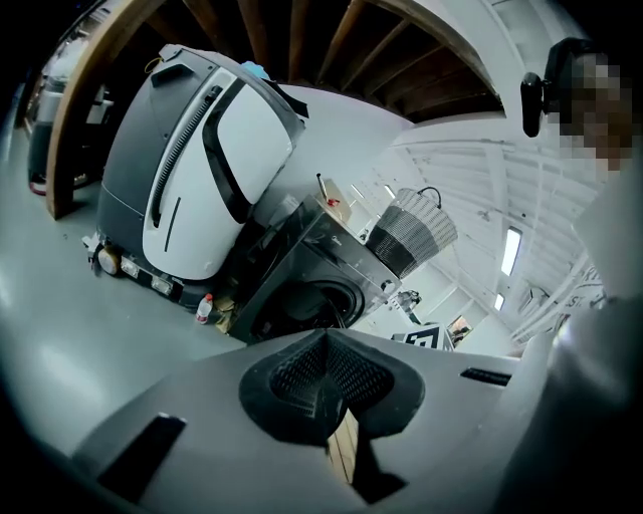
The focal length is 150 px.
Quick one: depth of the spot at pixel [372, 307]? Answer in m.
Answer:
Somewhere near 0.763 meters.
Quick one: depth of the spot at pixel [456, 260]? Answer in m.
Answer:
Somewhere near 3.892 meters.
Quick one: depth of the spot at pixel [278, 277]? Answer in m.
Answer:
Somewhere near 0.565 meters.
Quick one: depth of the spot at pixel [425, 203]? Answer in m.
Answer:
Somewhere near 0.662 meters.
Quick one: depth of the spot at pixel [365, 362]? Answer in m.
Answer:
Somewhere near 0.070 meters.
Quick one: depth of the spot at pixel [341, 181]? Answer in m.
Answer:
Somewhere near 1.821 meters.
